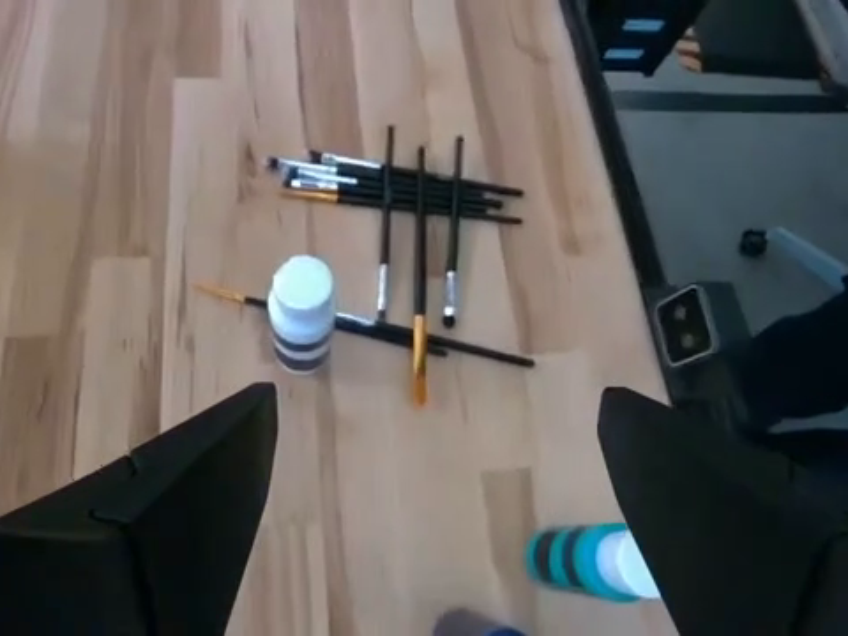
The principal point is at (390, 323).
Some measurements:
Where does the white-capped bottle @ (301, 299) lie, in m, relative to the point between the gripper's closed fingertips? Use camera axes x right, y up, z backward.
(-0.049, 0.029, -0.145)

